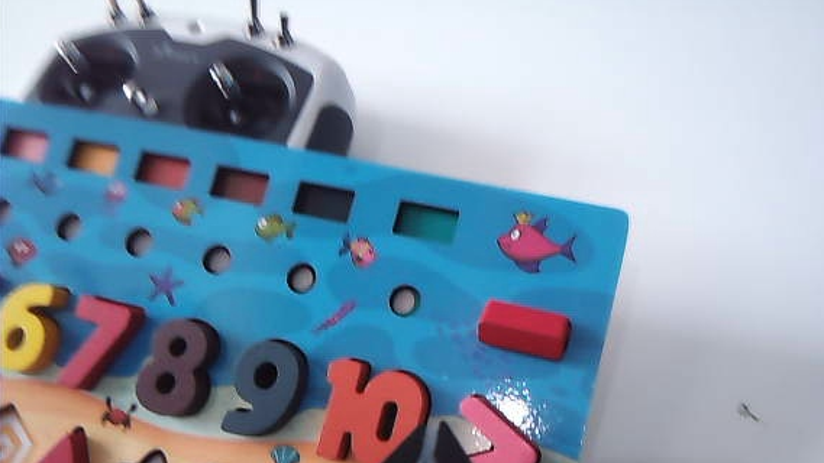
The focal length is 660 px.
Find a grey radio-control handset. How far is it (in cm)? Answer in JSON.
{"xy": [203, 84], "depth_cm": 31.2}
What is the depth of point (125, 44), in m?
0.33
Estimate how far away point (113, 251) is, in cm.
28.1
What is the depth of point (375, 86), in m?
0.39
